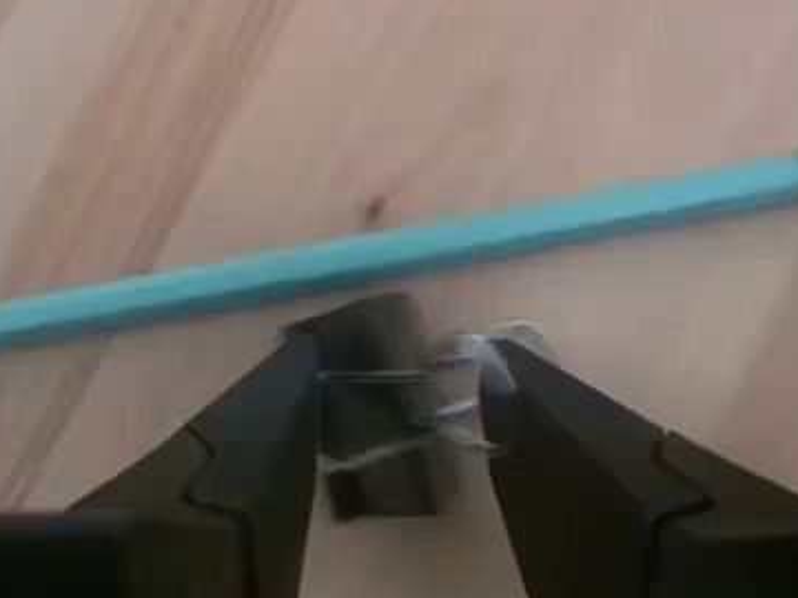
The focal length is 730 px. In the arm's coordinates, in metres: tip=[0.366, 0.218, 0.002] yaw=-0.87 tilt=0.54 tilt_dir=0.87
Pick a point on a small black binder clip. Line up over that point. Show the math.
Small black binder clip: at (375, 437)
Spot straight below the gripper: (400, 393)
Gap right in the picture ≈ -0.004 m
Gap up in the picture ≈ -0.007 m
Picture right, in the arm's axes = (cos(yaw), sin(yaw)) = (cos(-0.87), sin(-0.87)) = (0.645, -0.764)
Picture up, in the arm's axes = (-sin(yaw), cos(yaw)) = (0.764, 0.645)
Move = gap right * picture right + gap up * picture up = -0.004 * (0.645, -0.764) + (-0.007) * (0.764, 0.645) = (-0.008, -0.001) m
Goal = tip + move = (0.366, 0.218) + (-0.008, -0.001) = (0.358, 0.217) m
Distance to move = sqrt((-0.008)^2 + (-0.001)^2) = 0.008 m
Lined up to begin with (within 0.02 m)? 0.008 < 0.02, so yes
